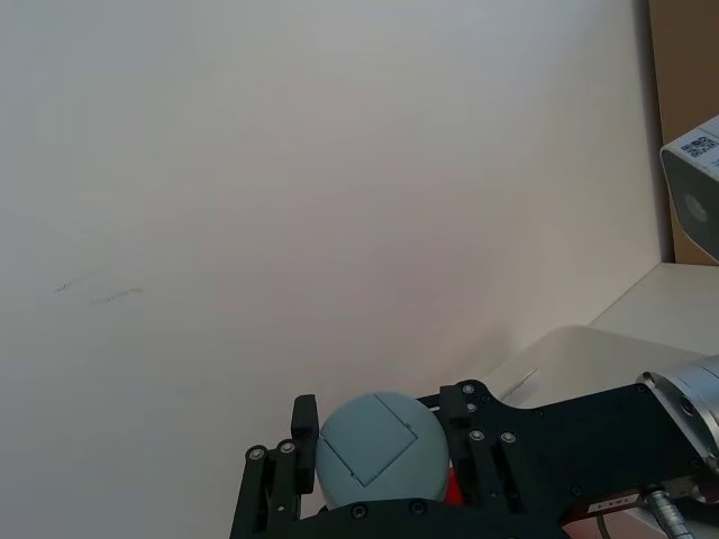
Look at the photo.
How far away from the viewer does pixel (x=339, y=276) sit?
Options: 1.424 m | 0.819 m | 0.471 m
0.471 m

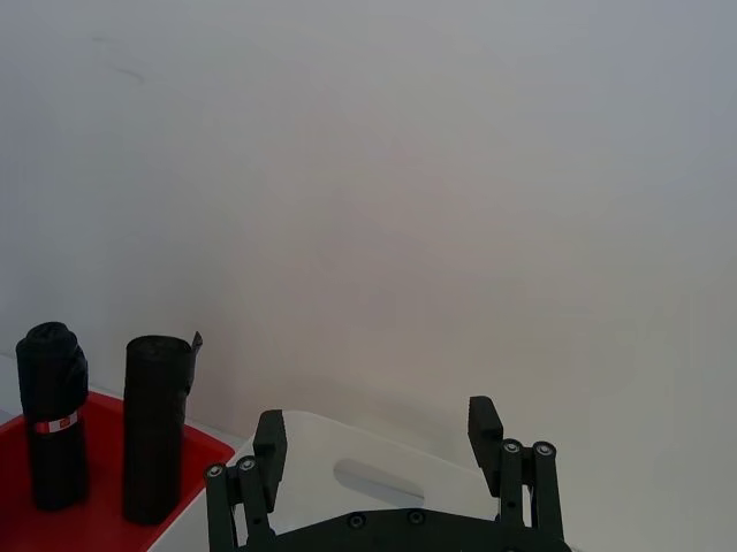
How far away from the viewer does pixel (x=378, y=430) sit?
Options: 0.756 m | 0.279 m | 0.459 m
0.459 m

